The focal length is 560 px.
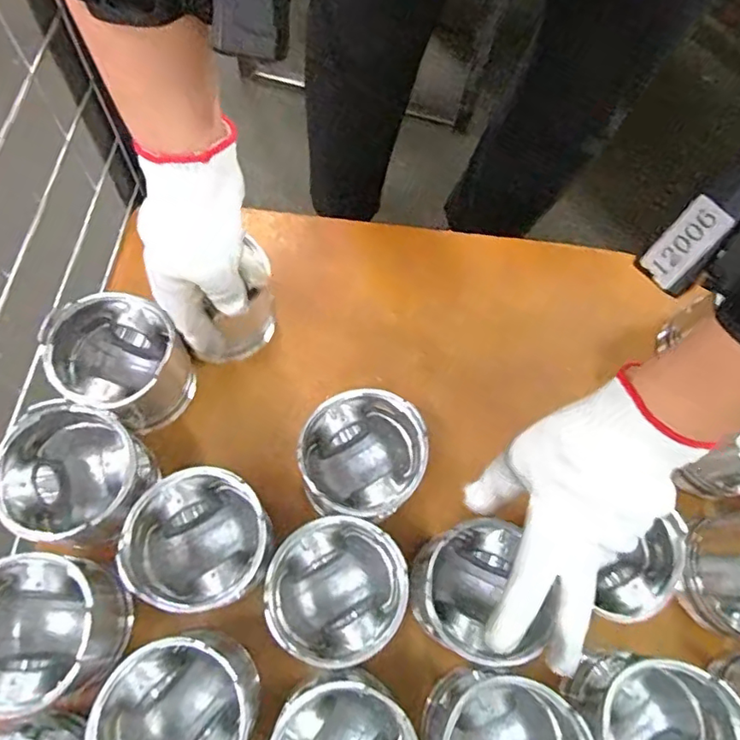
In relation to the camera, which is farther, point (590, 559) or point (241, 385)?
point (241, 385)

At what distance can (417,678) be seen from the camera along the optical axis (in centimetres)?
41.2

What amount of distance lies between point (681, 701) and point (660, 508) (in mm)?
183

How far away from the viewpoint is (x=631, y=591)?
0.376 m

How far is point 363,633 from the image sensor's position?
35.6 cm

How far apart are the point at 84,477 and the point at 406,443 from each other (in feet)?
0.800

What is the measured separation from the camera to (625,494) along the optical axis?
31.4 centimetres

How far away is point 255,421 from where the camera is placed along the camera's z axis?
47.9cm

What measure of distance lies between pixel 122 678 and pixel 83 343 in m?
0.244

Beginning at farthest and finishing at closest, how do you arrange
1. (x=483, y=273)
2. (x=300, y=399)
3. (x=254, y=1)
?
(x=483, y=273)
(x=300, y=399)
(x=254, y=1)

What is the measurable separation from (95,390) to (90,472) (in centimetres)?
6.8

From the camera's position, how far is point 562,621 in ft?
1.047

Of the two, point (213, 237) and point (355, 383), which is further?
point (355, 383)

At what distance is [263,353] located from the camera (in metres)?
0.494

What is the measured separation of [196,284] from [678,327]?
1.338ft

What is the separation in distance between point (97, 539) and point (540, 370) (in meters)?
0.380

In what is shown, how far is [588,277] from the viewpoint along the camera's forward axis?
52.4 centimetres

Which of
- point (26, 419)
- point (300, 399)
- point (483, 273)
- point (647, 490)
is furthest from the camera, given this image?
point (483, 273)

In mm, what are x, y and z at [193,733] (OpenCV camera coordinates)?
(-115, 237, 365)

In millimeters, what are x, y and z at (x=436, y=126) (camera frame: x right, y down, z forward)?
(108, -397, 917)

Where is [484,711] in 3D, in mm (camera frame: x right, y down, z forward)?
(70, 211, 347)

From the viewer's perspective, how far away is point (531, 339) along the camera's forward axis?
518mm
